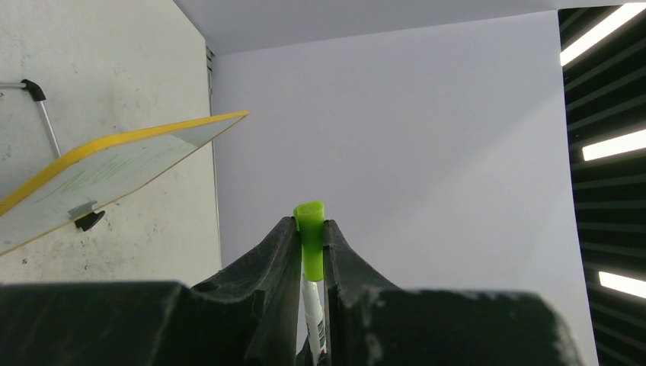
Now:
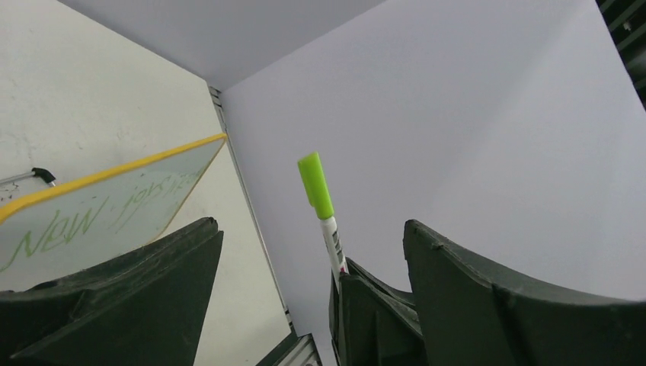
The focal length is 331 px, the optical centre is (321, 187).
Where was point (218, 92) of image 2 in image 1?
[212, 55]
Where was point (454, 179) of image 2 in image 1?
[414, 211]
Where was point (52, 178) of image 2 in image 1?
[43, 97]
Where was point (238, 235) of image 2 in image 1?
[200, 208]
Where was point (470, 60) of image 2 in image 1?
[458, 111]
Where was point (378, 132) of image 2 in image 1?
[360, 148]
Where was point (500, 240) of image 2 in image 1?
[437, 276]
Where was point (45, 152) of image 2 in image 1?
[39, 65]
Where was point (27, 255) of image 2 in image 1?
[63, 190]
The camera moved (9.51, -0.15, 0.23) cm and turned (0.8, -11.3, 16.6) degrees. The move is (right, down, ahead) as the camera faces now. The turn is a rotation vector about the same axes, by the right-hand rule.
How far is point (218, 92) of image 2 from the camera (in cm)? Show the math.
In image 1: (212, 55)
Lens distortion: small
Without the rotation = (212, 55) rotated by (-0.8, 11.3, -16.6) degrees = (250, 92)
Shift in x = 250 − 218 = 32 px
Pixels from centre = 250 − 321 = -71 px
Depth = (focal length × move right − pixels from centre × move ahead) / shift = (331 × 9.51 − (-71) × 0.23) / 32 = (3147.81 − (-16.33)) / 32 = 3164.14 / 32 = 98.9 cm
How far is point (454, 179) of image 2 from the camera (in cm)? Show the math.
In image 1: (414, 211)
Lens distortion: small
Without the rotation = (414, 211) rotated by (-0.8, 11.3, -16.6) degrees = (493, 178)
Shift in x = 493 − 454 = 39 px
Pixels from centre = 493 − 321 = 172 px
Depth = (focal length × move right − pixels from centre × move ahead) / shift = (331 × 9.51 − 172 × 0.23) / 39 = (3147.81 − 39.56) / 39 = 3108.25 / 39 = 79.7 cm
